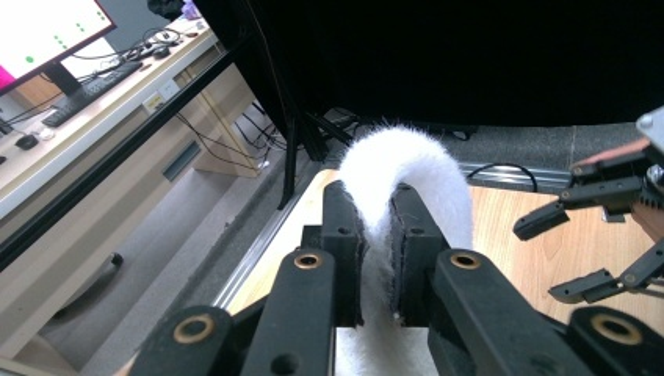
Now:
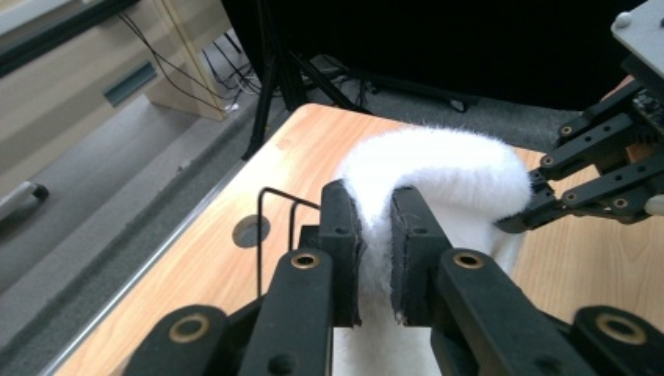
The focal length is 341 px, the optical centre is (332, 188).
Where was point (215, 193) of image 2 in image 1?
[259, 242]
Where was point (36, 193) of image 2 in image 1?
[114, 260]
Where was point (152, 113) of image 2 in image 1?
[198, 179]
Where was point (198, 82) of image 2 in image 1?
[233, 149]
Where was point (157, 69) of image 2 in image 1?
[200, 145]
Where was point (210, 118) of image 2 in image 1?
[246, 176]
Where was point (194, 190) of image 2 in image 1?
[241, 241]
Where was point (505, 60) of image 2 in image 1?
[491, 93]
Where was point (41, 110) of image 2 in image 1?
[119, 194]
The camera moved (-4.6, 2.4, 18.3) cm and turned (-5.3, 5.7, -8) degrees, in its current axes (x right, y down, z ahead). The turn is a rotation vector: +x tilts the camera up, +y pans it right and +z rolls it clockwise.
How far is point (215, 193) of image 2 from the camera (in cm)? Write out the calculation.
Same point in image 1: (259, 242)
Lens distortion: small
Corrected for the turn = (259, 242) rotated by (5.3, -5.7, 8) degrees = (219, 198)
Disparity in y = 198 - 193 = 5 px, too small to triangulate
Depth by eye ≈ 132.0 cm
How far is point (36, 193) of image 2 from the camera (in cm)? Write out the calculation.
Same point in image 1: (114, 260)
Lens distortion: small
Corrected for the turn = (114, 260) rotated by (5.3, -5.7, 8) degrees = (59, 197)
Disparity in x = 59 - 36 = 23 px
Pixels from centre = 59 - 332 = -273 px
Depth = (focal length × move right - pixels from centre × move ahead) / disparity = (341 × (-4.6) - (-273) × 18.3) / 23 = (-1568.6 - (-4995.9)) / 23 = 3427.3 / 23 = 149.0 cm
